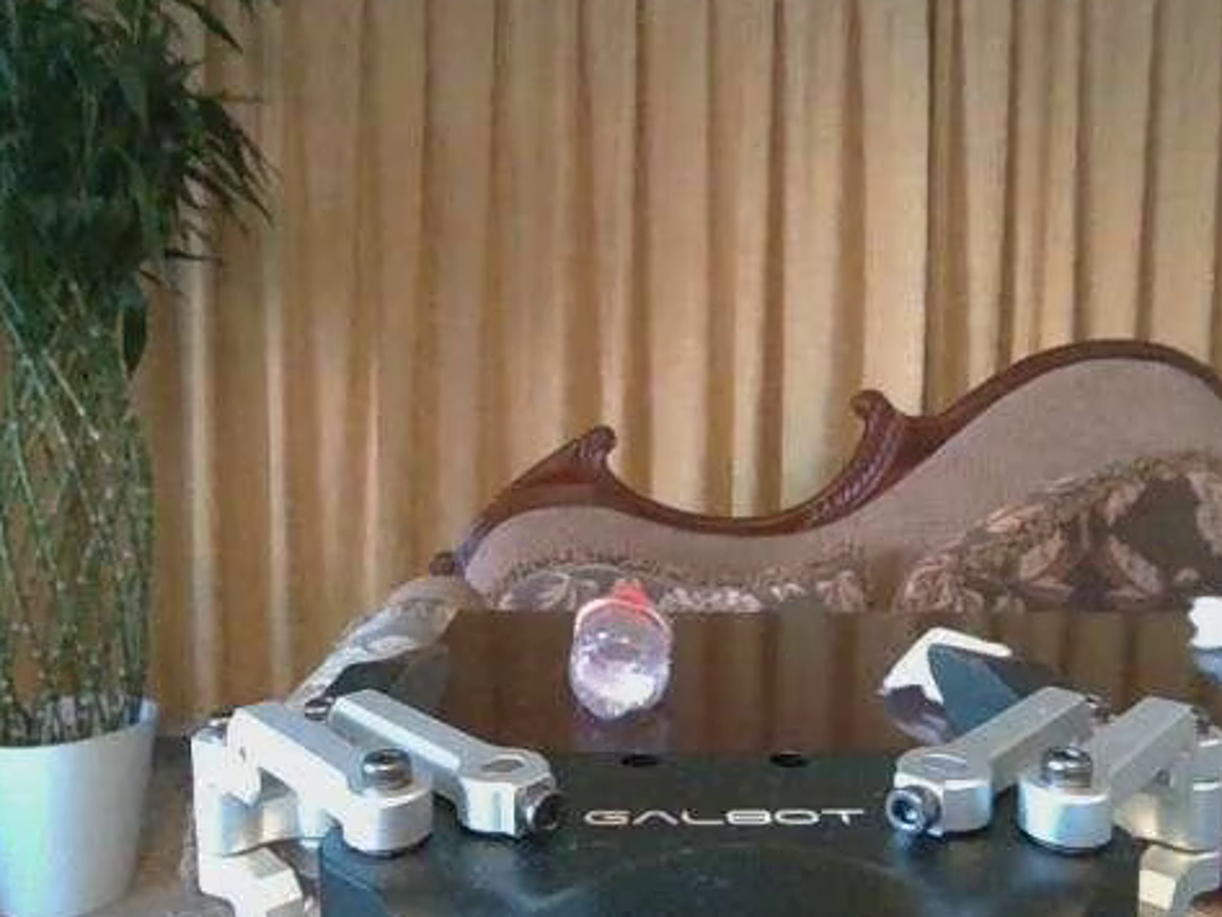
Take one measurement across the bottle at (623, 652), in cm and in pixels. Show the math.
Actual size ≈ 6.4 cm
Edges: (572, 652), (670, 652)
Size in the image = 670 − 572 = 98 px
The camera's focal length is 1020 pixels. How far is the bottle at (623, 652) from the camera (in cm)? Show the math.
Depth = focal length × actual size ÷ size in the image = 1020 × 6.4 ÷ 98 = 66.6 cm
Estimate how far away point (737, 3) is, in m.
2.572
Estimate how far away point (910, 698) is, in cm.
69.9
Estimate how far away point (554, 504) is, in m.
2.072
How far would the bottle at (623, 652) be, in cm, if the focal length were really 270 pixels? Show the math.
Depth = focal length × actual size ÷ size in the image = 270 × 6.4 ÷ 98 = 17.6 cm
